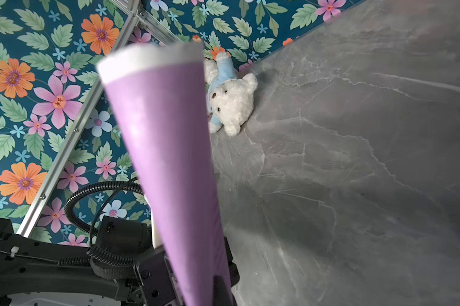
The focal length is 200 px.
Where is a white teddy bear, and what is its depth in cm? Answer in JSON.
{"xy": [230, 93], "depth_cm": 52.3}
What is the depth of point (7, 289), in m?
0.25
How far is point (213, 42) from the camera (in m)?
0.69
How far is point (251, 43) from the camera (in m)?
0.63
